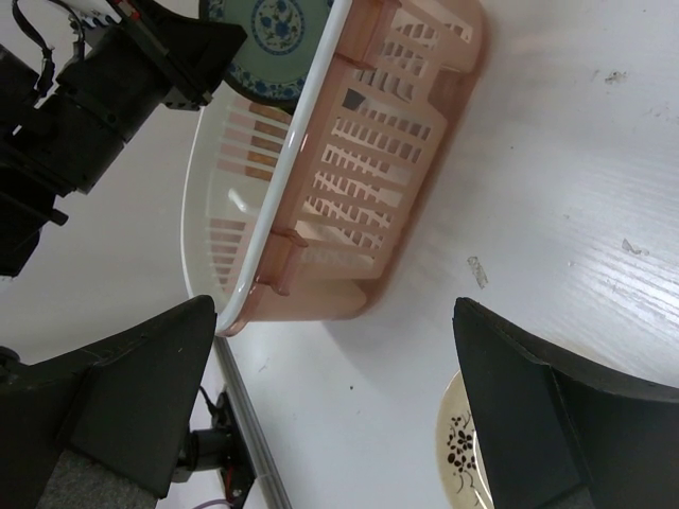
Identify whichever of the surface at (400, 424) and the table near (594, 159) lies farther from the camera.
surface at (400, 424)
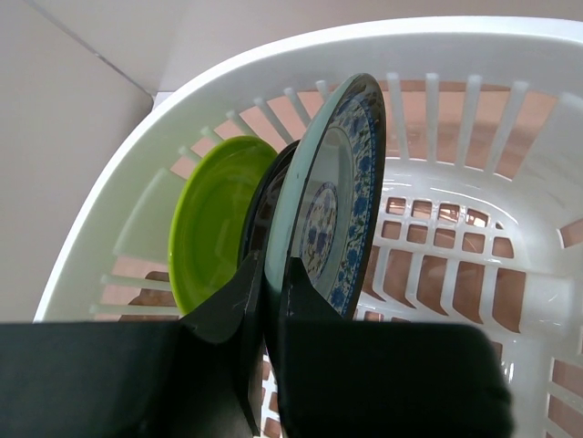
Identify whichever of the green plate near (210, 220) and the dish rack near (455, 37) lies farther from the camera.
green plate
